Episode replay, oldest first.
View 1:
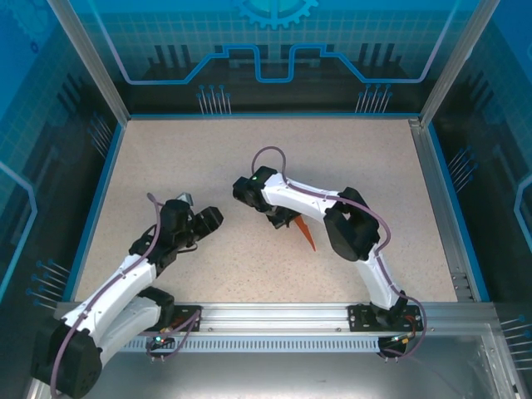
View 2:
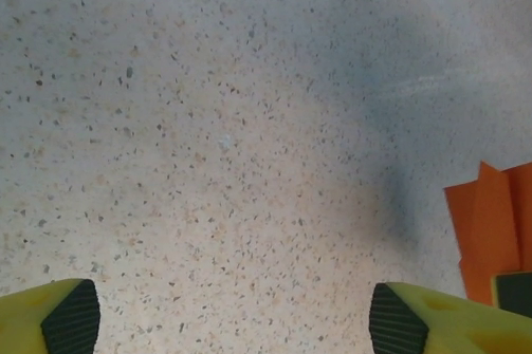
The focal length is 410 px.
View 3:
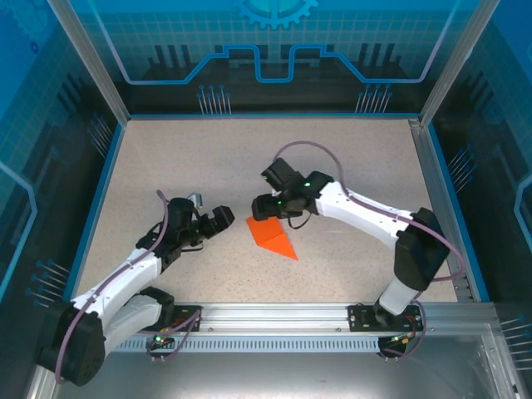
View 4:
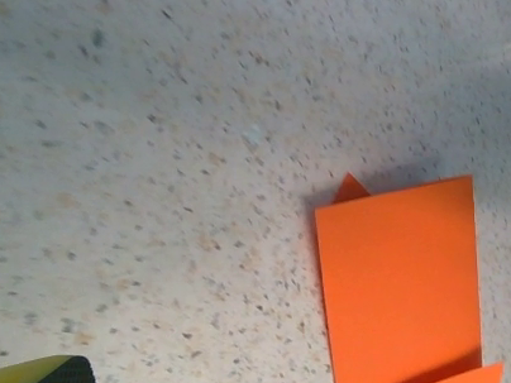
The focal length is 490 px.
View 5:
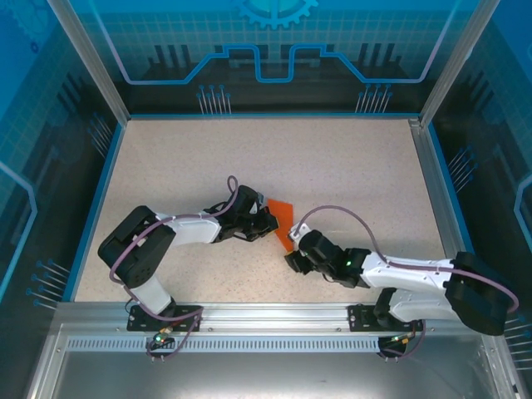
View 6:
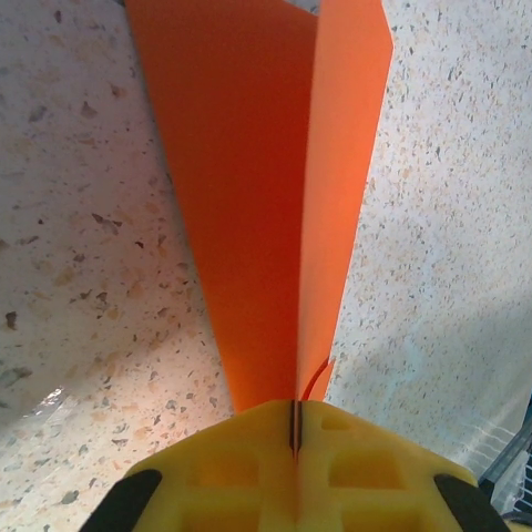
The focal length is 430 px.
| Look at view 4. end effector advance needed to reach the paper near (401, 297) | 5 inches |
